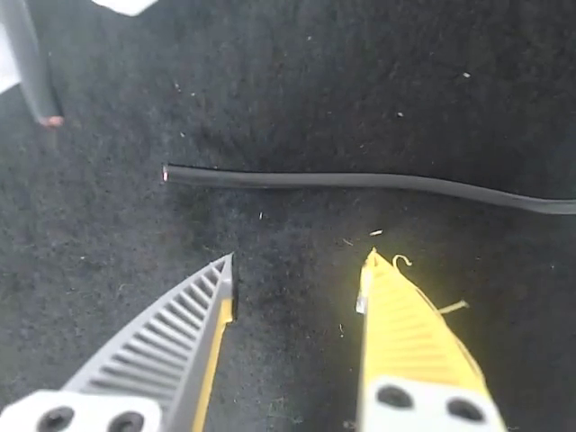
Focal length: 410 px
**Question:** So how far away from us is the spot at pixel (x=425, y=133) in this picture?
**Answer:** 0.128m

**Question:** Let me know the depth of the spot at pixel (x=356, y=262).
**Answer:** 0.145m

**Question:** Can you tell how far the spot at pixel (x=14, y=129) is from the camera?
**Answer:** 0.124m

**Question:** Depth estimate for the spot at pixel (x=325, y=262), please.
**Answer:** 0.144m

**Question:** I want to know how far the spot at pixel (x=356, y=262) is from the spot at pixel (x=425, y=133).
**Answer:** 0.049m

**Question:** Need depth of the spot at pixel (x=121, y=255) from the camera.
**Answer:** 0.141m

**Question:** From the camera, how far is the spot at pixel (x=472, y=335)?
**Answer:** 0.159m

